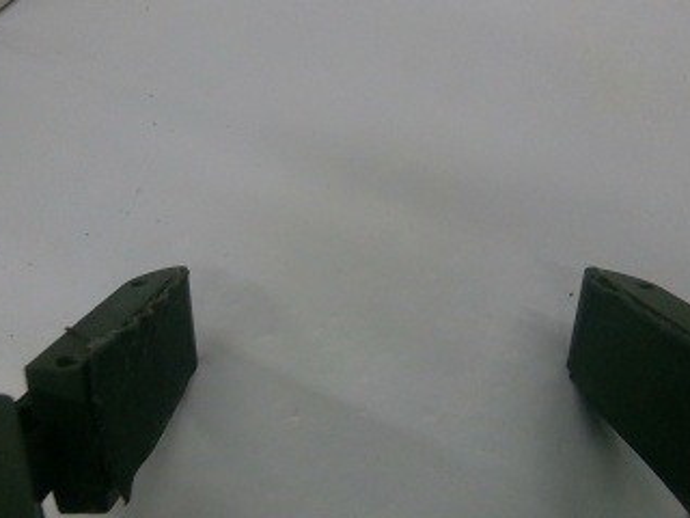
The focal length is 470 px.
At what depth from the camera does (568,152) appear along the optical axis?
0.132 m

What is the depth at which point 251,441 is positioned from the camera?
96 mm

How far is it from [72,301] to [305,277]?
5.5 cm

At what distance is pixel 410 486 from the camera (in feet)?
0.304

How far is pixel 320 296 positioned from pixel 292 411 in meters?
0.027

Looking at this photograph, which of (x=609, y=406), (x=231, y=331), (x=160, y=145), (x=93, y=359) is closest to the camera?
(x=93, y=359)

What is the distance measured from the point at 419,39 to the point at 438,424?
120 millimetres

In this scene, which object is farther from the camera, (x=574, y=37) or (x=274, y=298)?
(x=574, y=37)

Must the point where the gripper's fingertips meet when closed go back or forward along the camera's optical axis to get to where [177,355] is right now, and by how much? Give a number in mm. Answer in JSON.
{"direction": "back", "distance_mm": 33}

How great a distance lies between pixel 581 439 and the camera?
9.7cm

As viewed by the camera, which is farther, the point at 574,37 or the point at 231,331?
the point at 574,37

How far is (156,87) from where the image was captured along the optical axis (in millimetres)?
143

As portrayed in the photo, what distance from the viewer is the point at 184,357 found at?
9.1 centimetres

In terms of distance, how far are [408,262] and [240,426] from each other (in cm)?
5.4

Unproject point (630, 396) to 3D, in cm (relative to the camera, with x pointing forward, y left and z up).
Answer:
(7.3, -4.4, -2.1)

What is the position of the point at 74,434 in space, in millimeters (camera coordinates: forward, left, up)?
(57, 34, -22)

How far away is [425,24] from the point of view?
157 millimetres

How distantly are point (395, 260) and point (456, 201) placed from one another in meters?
0.024

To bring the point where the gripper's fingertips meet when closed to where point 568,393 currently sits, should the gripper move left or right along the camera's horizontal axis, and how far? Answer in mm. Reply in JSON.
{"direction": "right", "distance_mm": 41}

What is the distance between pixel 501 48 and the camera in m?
0.152

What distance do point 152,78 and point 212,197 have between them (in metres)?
0.051

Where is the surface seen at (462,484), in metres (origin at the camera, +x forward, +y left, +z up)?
(0.093, -0.023, -0.045)

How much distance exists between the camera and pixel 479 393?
3.98 inches

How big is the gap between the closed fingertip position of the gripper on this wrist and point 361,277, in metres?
0.005

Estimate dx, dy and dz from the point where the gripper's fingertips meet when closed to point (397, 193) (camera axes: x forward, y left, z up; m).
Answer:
(0.013, -0.007, 0.026)

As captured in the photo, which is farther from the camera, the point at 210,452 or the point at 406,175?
the point at 406,175

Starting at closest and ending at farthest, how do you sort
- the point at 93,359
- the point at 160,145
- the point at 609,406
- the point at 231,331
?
1. the point at 93,359
2. the point at 609,406
3. the point at 231,331
4. the point at 160,145
